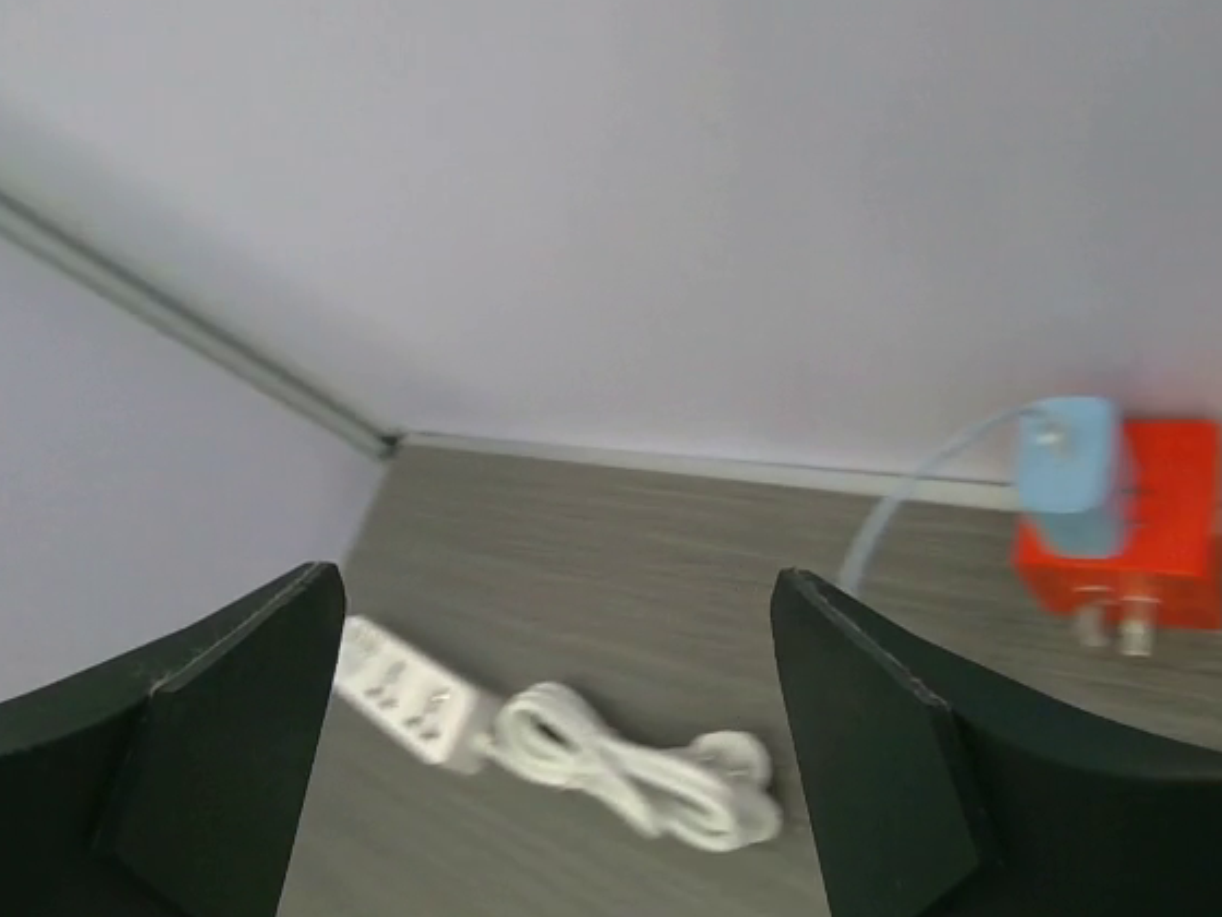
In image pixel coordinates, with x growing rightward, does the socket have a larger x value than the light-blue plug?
No
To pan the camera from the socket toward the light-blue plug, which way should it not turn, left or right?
Left
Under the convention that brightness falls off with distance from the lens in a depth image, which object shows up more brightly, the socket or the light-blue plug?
The light-blue plug
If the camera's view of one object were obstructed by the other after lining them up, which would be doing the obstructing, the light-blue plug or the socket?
The light-blue plug
